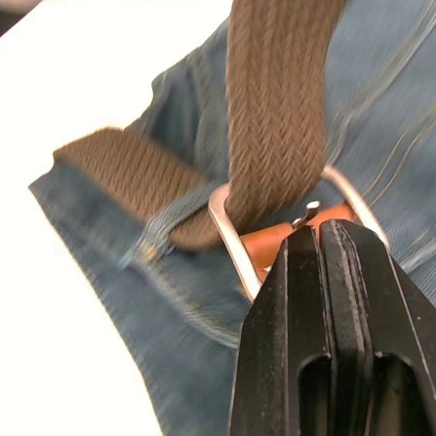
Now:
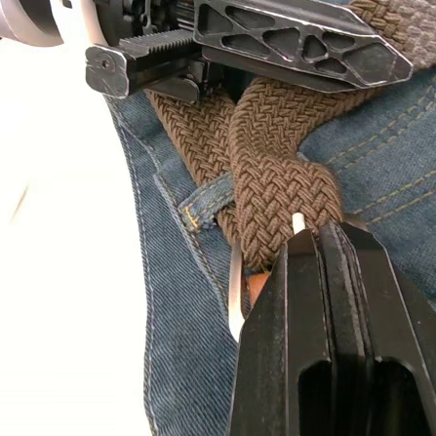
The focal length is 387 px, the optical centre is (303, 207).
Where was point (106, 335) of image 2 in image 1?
[125, 407]
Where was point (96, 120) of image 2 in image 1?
[27, 220]
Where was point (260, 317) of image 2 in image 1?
on the gripper
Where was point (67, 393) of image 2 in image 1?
out of view
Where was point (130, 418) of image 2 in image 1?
out of view
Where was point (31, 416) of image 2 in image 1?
out of view
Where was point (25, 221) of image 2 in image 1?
out of view
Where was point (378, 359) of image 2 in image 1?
on the gripper
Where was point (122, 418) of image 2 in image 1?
out of view
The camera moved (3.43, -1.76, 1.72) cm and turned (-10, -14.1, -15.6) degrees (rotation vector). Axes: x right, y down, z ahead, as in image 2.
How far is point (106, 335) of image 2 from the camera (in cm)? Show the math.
In image 1: (125, 407)
Lens distortion: small
With the camera's turn undone = (125, 407) rotated by (10, 14.1, 15.6) degrees = (205, 281)
Disparity in x = 205 - 106 = 99 px
Pixels from centre = 205 - 303 = -98 px
Depth = (focal length × move right - pixels from centre × move ahead) / disparity = (387 × 3.43 - (-98) × 1.72) / 99 = (1327.41 - (-168.56)) / 99 = 1495.97 / 99 = 15.1 cm
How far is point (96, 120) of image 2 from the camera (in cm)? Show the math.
In image 1: (27, 220)
Lens distortion: small
With the camera's turn undone = (27, 220) rotated by (10, 14.1, 15.6) degrees = (160, 100)
Disparity in x = 160 - 96 = 64 px
Pixels from centre = 160 - 303 = -143 px
Depth = (focal length × move right - pixels from centre × move ahead) / disparity = (387 × 3.43 - (-143) × 1.72) / 64 = (1327.41 - (-245.96)) / 64 = 1573.37 / 64 = 24.6 cm
